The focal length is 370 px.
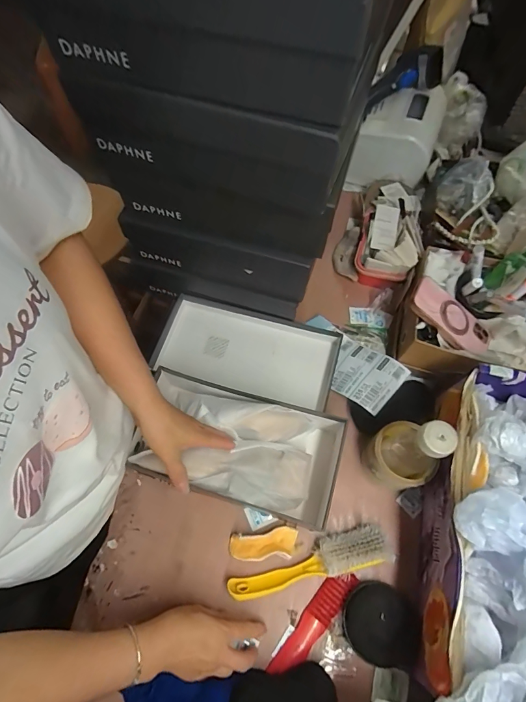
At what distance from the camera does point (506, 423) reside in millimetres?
432

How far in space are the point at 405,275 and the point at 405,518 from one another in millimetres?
406

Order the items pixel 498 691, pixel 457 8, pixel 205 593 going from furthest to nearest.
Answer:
pixel 457 8
pixel 205 593
pixel 498 691

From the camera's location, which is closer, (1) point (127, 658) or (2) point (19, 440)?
(2) point (19, 440)

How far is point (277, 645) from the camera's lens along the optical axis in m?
0.47

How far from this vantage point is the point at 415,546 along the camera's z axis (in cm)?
53.4

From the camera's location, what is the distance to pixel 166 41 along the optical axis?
324mm

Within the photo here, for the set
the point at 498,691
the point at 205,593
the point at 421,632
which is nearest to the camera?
the point at 498,691

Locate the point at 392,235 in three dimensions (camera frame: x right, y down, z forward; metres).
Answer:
(0.232, -0.207, 0.693)

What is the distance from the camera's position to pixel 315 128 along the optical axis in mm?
344

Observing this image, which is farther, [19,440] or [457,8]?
[457,8]

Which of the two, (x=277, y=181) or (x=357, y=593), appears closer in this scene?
(x=277, y=181)

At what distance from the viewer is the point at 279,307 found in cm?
62.3

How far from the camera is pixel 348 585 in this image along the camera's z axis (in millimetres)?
497

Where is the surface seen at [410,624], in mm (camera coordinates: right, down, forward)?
(185, 346, 452)

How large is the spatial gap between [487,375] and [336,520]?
0.986 feet

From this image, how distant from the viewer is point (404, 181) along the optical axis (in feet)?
2.58

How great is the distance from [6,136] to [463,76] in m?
0.92

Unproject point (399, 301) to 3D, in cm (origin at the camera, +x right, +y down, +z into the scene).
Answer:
(24.3, -8.6, 68.0)

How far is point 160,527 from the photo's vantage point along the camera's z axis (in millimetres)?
535

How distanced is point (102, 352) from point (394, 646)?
1.628ft

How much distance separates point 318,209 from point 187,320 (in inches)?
13.53

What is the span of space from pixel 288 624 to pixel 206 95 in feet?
2.06
